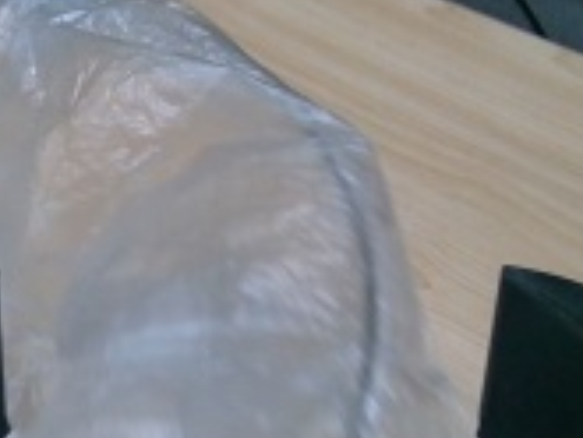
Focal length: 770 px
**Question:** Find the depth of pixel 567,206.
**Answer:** 35.5 centimetres.

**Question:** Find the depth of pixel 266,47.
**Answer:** 43.0 centimetres.

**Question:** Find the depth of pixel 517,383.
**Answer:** 9.5 centimetres.

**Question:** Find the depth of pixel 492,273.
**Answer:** 32.8 centimetres.

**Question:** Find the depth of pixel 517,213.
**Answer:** 35.1 centimetres.

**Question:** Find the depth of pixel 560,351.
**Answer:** 8.6 centimetres.

